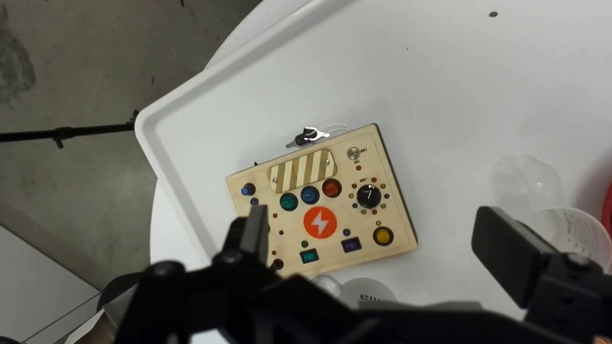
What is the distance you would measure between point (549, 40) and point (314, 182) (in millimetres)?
280

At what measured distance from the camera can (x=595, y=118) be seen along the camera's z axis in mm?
388

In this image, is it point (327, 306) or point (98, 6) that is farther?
point (98, 6)

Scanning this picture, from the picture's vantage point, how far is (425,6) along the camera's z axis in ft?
1.35

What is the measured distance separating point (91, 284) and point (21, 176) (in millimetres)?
629

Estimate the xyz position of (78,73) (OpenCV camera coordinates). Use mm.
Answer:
(-967, -420, 1600)

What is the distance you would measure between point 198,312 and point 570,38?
1.430 ft

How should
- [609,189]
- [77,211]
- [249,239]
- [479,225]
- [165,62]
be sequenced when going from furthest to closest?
1. [77,211]
2. [165,62]
3. [609,189]
4. [479,225]
5. [249,239]

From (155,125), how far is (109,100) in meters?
1.25

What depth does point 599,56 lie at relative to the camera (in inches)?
14.91

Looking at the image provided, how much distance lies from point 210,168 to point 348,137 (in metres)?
0.20

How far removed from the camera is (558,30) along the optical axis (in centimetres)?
38.4

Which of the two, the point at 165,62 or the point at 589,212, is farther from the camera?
the point at 165,62

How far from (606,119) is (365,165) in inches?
9.47

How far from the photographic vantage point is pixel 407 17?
417 mm

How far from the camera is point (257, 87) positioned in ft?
1.55

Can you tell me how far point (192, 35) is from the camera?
1.43 meters

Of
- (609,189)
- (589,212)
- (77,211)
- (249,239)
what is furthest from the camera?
(77,211)

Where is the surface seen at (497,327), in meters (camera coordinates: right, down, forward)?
(0.046, 0.037, 0.091)

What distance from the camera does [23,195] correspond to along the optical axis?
183.8cm

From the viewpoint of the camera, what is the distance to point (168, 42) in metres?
1.46

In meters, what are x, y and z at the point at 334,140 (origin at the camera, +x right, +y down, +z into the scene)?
(0.032, -0.036, 0.432)

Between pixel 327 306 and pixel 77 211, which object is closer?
pixel 327 306
